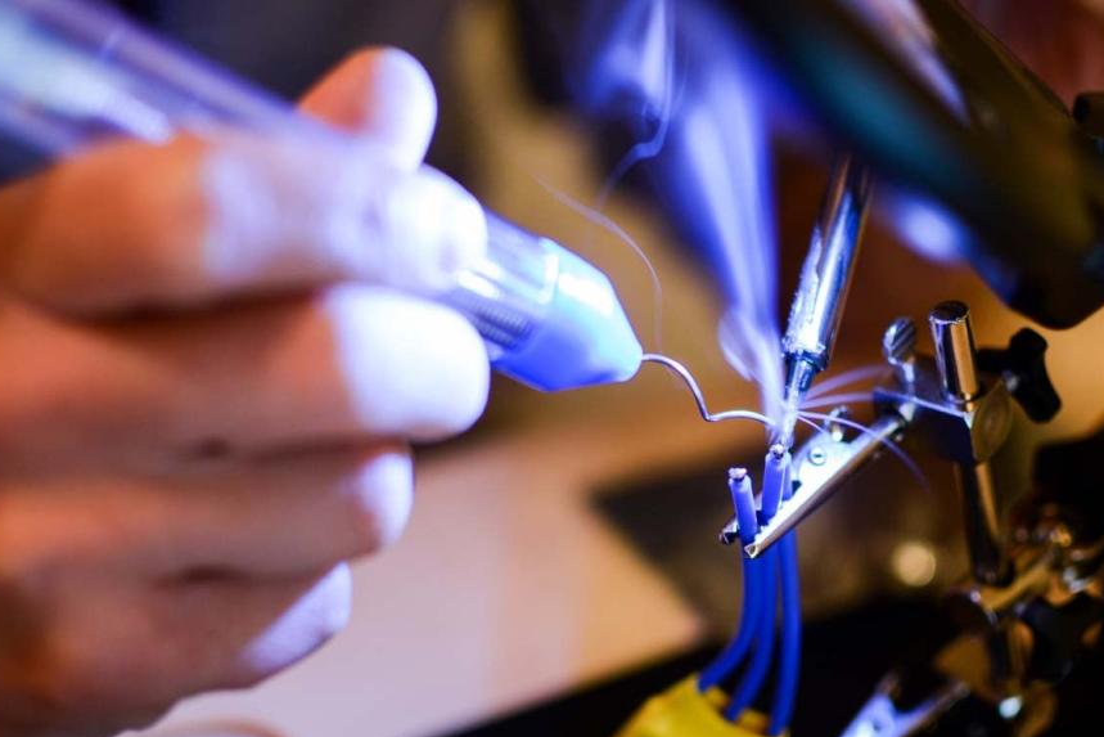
Prompt: The blue wire seen at (x=787, y=637): more than 10 centimetres from the lens or not? Answer yes or no.
Response: Yes

Prompt: Is the metal rod seen at (x=982, y=524) at less than 40 centimetres from the camera? Answer yes or no.
Response: Yes

Prompt: The bundle of blue wire seen at (x=762, y=609) vs the surface at (x=185, y=77), which is nearer the lens?
Response: The surface at (x=185, y=77)

Prompt: Not the pixel distance, the real one: how far is the solder wire seen at (x=701, y=395) from the metal rod seen at (x=982, y=524) in centimetres?
Response: 5.6 centimetres

Prompt: Check which of the surface at (x=1082, y=691) and the solder wire seen at (x=701, y=395) is farther from the camera.
Response: The surface at (x=1082, y=691)

Prompt: How far back from the lens is the surface at (x=1042, y=542) in centimetres?
Response: 28.8 centimetres

Prompt: For this image, determine the depth of the surface at (x=337, y=324). Answer in centimetres.
Response: 20.6 centimetres

Prompt: The blue wire seen at (x=787, y=637) to the bundle of blue wire seen at (x=762, y=609), how far in centimetres?
Response: 0.8 centimetres

